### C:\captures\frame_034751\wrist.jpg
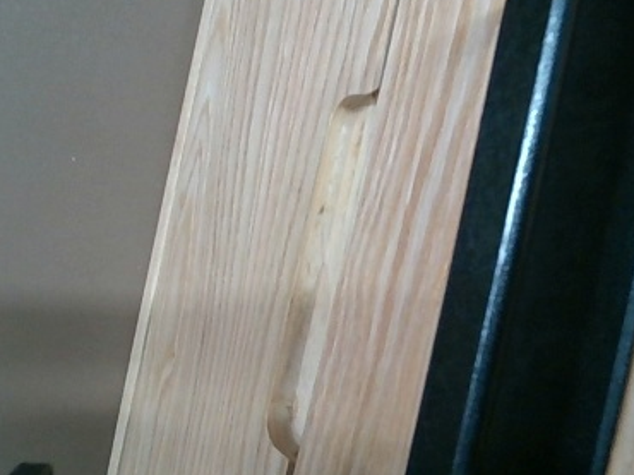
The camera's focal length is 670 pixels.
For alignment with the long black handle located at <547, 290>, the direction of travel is right.
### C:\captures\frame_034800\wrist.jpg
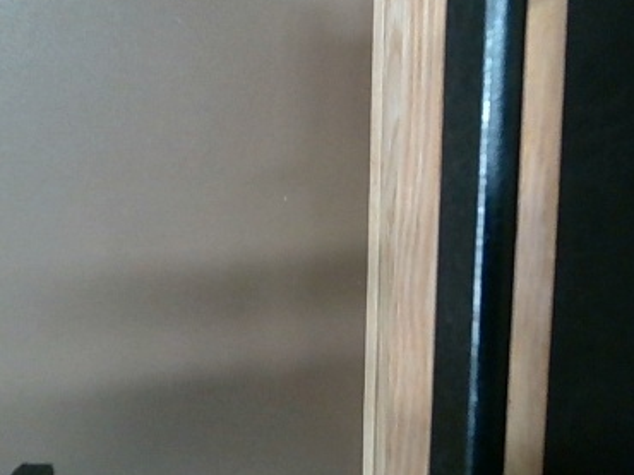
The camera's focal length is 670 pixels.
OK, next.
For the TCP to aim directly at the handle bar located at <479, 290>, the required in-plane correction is 1.6 inches right and 2.1 inches up.
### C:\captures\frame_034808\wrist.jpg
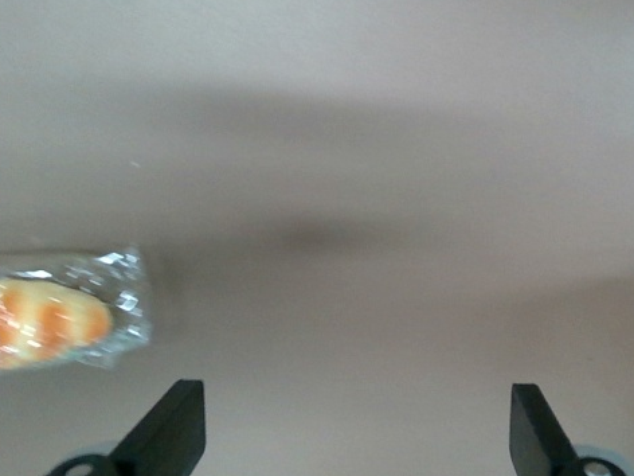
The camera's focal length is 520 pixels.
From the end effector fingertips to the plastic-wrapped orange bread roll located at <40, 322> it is 12.7 inches.
